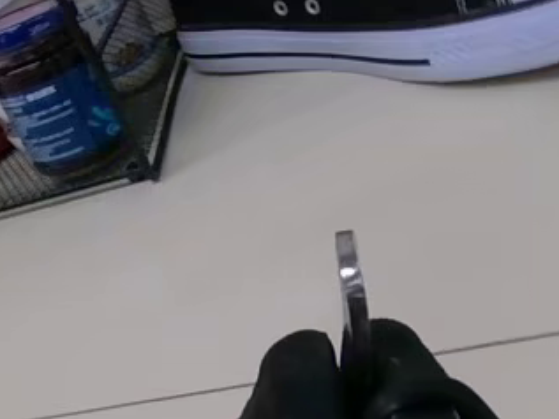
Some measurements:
Would you say the spot at 270,18 or the spot at 489,60 is farther from the camera?
A. the spot at 489,60
B. the spot at 270,18
B
Is it more than 200 millimetres from the camera to the spot at 367,108?
A. Yes
B. No
A
Of the two, the spot at 528,303 and the spot at 221,180, which is closest to the camera?
A. the spot at 528,303
B. the spot at 221,180
A
